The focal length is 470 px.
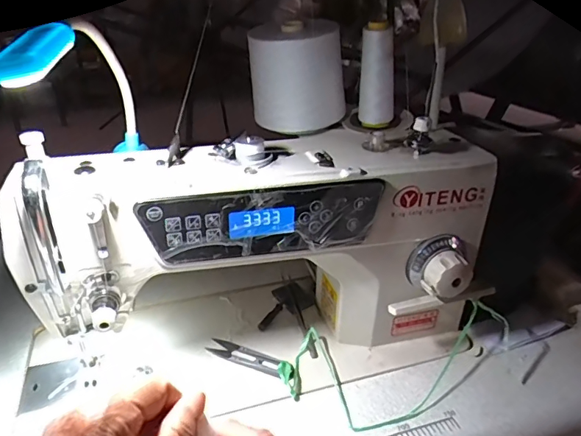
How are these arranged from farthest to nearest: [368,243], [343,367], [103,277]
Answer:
1. [343,367]
2. [368,243]
3. [103,277]

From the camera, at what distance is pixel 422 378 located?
468 millimetres

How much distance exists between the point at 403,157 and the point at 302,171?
0.100 metres

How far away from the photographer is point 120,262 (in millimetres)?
380

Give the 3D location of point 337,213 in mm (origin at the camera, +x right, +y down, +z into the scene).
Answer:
(41, -4, 406)

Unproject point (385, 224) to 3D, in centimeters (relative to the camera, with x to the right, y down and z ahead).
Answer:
(8.7, 0.6, 42.7)

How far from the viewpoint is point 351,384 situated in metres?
0.464

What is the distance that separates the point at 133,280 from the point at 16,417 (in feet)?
0.589

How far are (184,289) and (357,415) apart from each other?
257 mm

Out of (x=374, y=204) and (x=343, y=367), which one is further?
(x=343, y=367)

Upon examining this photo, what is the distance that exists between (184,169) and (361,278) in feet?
0.662

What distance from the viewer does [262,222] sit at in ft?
1.308

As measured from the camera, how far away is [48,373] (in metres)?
0.472

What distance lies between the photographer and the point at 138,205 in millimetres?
359

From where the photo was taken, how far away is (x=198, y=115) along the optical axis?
7.193 feet

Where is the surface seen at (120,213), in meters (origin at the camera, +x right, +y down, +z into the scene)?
(-0.131, -0.003, 0.360)

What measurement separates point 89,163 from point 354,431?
12.94 inches

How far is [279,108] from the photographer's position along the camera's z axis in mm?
731

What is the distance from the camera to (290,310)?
0.552m

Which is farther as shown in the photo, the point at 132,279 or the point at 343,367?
the point at 343,367

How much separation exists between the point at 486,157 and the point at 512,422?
0.244 meters

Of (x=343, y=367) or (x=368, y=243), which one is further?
(x=343, y=367)

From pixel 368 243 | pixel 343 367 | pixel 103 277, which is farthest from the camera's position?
pixel 343 367
